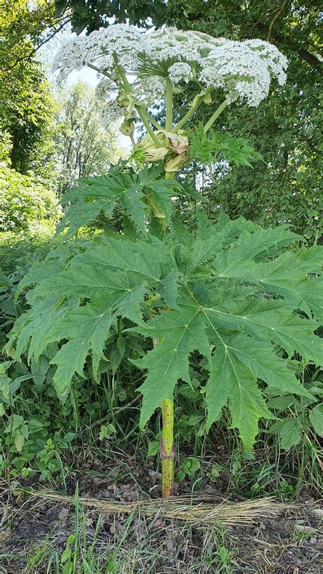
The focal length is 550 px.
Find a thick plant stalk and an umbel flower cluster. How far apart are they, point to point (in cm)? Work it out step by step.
Thick plant stalk: at (167, 448), depth ≈ 184.9 cm
Umbel flower cluster: at (170, 75), depth ≈ 184.0 cm
Offset in the image plane ≈ 124.3 cm
Depth offset = 184.9 - 184.0 = 0.9 cm
Straight-line distance = sqrt(offset in the image plane^2 + depth offset^2) = sqrt(124.3^2 + 0.9^2) = 124.3 cm
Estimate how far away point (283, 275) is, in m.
1.542
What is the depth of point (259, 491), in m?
2.009
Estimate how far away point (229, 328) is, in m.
1.406
